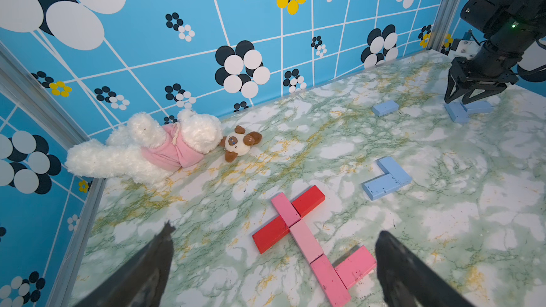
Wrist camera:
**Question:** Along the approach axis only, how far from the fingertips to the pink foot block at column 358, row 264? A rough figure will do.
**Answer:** 13 cm more.

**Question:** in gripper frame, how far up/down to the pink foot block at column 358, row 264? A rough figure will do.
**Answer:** You'd move 24 cm down.

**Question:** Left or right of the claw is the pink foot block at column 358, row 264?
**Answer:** That's right.

